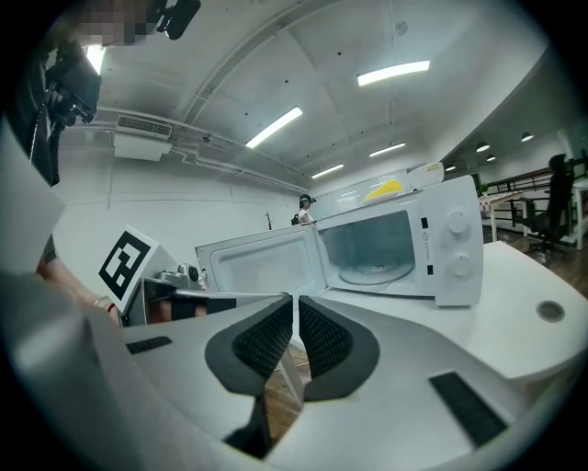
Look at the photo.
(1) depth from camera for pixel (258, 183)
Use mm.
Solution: around 4260 mm
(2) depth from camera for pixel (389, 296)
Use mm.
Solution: around 320 mm
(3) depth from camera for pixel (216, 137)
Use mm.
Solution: around 2493 mm
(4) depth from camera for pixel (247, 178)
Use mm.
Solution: around 3944 mm
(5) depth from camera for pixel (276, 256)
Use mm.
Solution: around 401 mm
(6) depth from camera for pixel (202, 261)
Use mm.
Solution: around 292 mm
